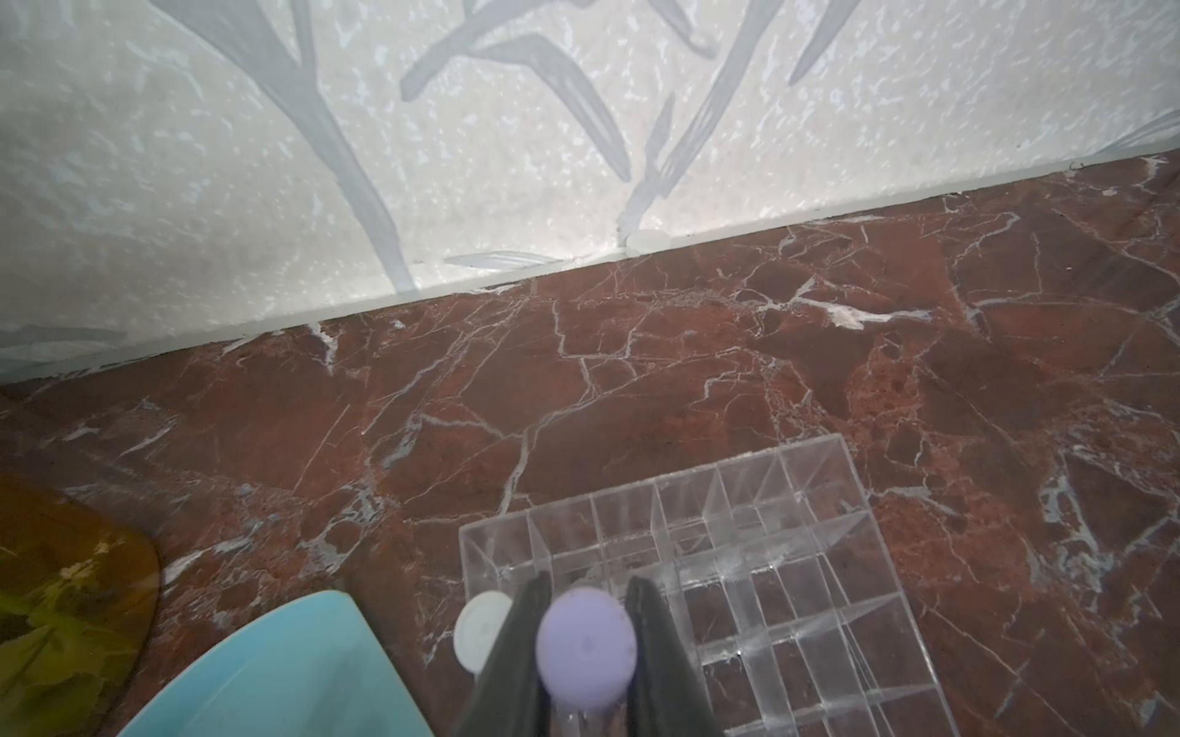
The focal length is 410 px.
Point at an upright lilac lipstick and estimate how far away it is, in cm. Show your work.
Pixel: (586, 645)
Opposite edges: (537, 637), (637, 662)
Apparent span = sqrt((637 - 537)^2 + (662 - 637)^2) = 103 px
True span ≈ 1.7 cm
Distance from the camera = focal length * true span / apparent span = 410 * 1.7 / 103 = 6.8 cm
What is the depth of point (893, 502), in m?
0.21
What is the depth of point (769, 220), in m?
0.37
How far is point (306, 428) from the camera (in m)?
0.27
